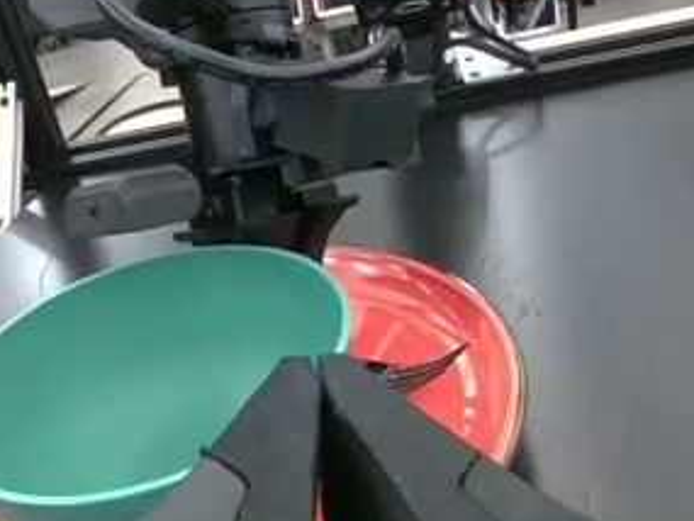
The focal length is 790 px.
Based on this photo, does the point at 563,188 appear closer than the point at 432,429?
No

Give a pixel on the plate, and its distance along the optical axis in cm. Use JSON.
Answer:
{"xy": [463, 371], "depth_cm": 32.7}

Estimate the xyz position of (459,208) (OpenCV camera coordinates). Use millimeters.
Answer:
(67, -32, 501)

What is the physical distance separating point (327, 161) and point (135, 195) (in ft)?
0.275

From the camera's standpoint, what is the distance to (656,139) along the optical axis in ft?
1.752

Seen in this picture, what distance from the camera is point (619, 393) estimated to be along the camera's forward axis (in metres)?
0.327

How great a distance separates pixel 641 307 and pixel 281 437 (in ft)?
1.069

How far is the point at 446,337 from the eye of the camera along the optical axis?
1.138 feet

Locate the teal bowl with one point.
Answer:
[137,383]

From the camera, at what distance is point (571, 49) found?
0.694m

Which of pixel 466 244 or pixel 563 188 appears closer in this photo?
pixel 466 244

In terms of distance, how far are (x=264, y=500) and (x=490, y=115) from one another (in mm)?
597

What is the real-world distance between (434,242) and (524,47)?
335 millimetres

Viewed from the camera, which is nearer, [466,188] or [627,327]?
[627,327]

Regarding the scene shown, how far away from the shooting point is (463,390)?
0.318 meters

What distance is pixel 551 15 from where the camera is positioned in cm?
220.5

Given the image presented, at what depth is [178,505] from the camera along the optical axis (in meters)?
0.063

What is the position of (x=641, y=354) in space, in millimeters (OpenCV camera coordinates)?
(120, 39, 346)

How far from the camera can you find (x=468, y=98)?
26.14 inches
